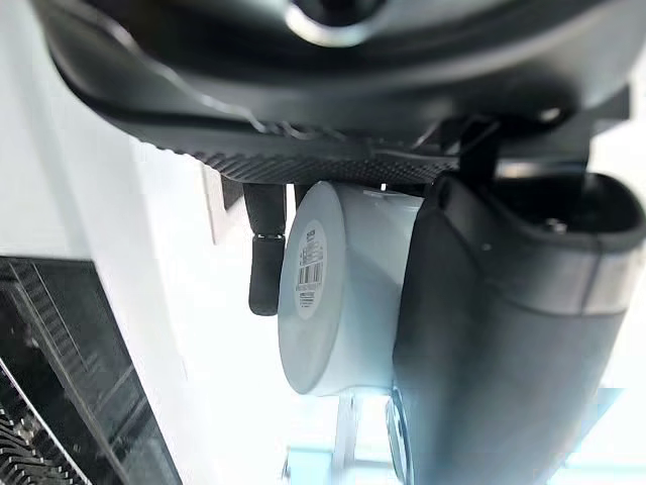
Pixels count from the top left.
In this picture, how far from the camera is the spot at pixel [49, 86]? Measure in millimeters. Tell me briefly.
Roughly 147 millimeters.
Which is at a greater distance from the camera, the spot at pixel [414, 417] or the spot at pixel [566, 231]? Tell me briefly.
It would be the spot at pixel [414, 417].
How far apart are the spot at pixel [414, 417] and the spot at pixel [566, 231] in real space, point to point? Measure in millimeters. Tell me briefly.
Best guess: 46 millimeters.
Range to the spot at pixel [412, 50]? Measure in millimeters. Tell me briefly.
The spot at pixel [412, 50] sits about 40 millimeters away.
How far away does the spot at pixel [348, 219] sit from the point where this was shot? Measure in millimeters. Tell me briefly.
I'd estimate 73 millimeters.
